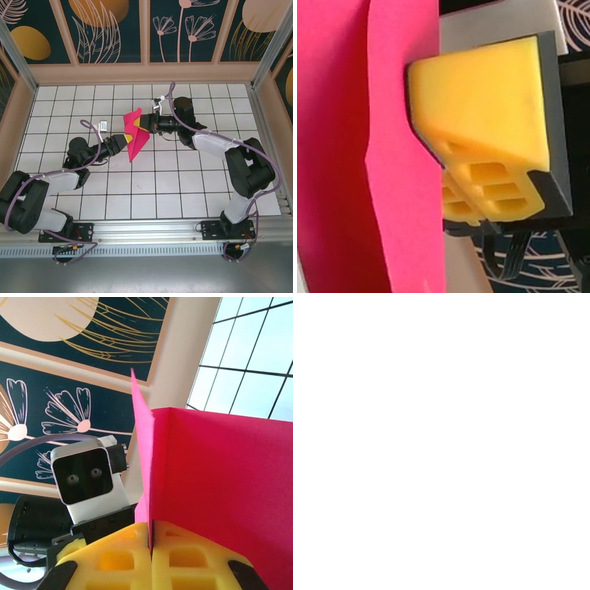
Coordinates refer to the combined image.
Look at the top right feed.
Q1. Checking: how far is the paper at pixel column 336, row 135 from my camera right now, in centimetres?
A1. Roughly 7.9 cm

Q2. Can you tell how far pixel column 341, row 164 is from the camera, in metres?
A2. Roughly 0.078 m

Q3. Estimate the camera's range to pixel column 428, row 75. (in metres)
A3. Roughly 0.106 m

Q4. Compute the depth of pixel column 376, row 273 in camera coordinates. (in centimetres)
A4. Roughly 7.7 cm

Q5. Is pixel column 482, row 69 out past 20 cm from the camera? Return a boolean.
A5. False

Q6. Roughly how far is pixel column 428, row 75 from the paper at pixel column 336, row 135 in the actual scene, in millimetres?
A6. Roughly 33 mm

